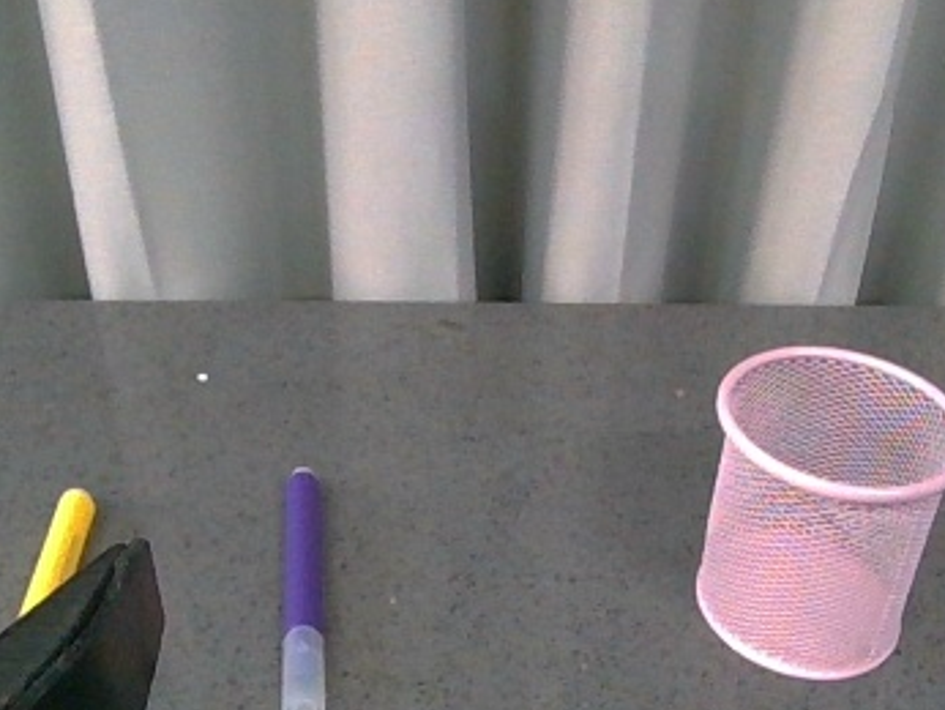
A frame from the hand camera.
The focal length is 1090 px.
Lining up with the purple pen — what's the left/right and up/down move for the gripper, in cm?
8.0 left, then 23.1 down
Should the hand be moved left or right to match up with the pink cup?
right
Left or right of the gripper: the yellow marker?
left
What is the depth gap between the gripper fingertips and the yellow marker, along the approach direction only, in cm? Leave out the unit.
27.3
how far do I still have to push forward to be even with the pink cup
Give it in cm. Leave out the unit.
21.1
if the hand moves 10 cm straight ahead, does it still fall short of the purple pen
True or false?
true
